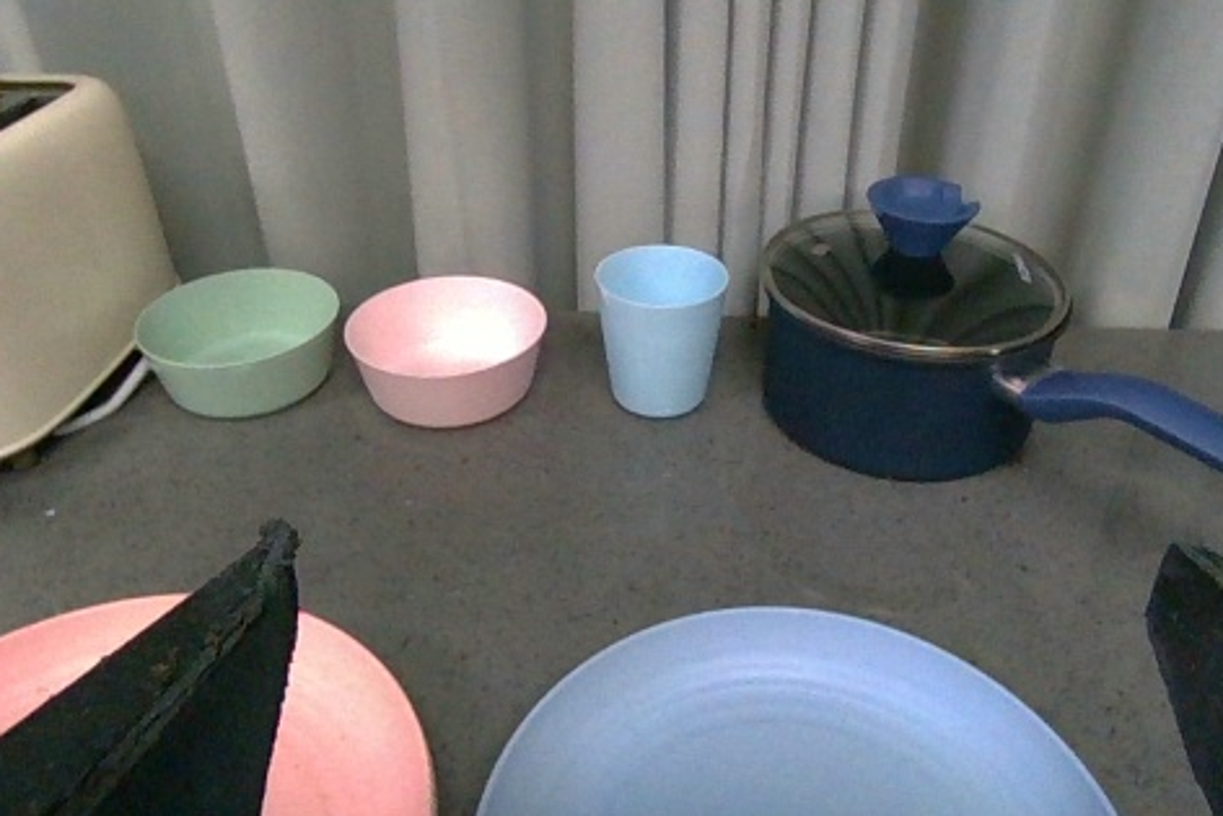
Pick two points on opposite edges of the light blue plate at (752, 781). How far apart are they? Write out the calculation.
Real size ~ 21.2 cm
Opposite edges: (491, 779), (1092, 779)
Apparent size = 1092 - 491 = 601 px
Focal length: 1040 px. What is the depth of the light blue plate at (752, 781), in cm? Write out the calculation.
Distance = focal length * real size / apparent size = 1040 * 21.2 / 601 = 36.7 cm
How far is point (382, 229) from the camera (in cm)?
72.4
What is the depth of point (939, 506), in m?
0.540
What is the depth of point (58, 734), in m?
0.072
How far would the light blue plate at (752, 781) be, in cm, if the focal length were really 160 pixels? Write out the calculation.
Distance = focal length * real size / apparent size = 160 * 21.2 / 601 = 5.6 cm
